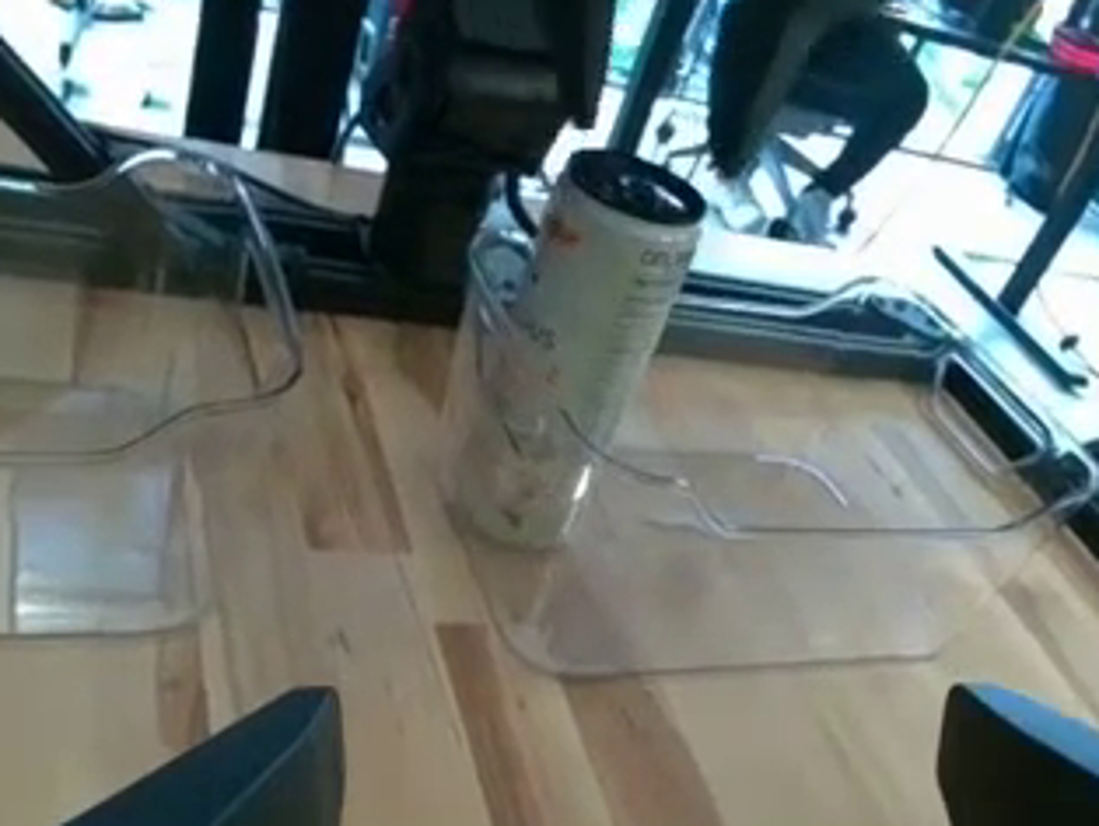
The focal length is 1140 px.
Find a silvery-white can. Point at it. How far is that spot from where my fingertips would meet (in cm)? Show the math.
Where the fingertips would meet: at (658, 729), depth ≈ 10.9 cm
Silvery-white can: at (565, 327), depth ≈ 41.3 cm
Forward = object depth − fingertip depth = 41.3 − 10.9 = 30.4 cm
Right of the fingertips ≈ -0.4 cm
Down from the fingertips ≈ -9.4 cm
Distance = √(forward² + right² + down²) = √(30.4² + (-0.4)² + (-9.4)²) = 31.8 cm
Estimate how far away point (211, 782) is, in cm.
8.2
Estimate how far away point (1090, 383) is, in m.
3.317
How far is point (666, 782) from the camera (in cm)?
41.8
